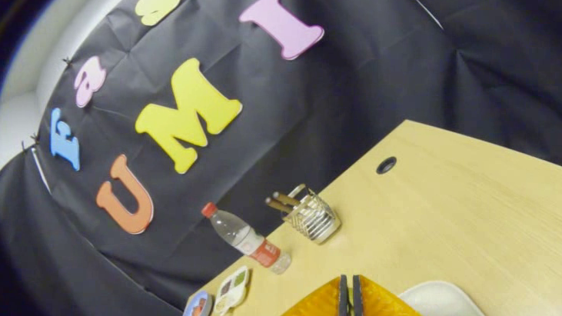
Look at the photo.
pale wooden table visible ... 1
closest between the point at <193, 207> and the point at <500, 240> ... point at <500, 240>
estimated depth of the point at <275, 28> (mm) ... 743
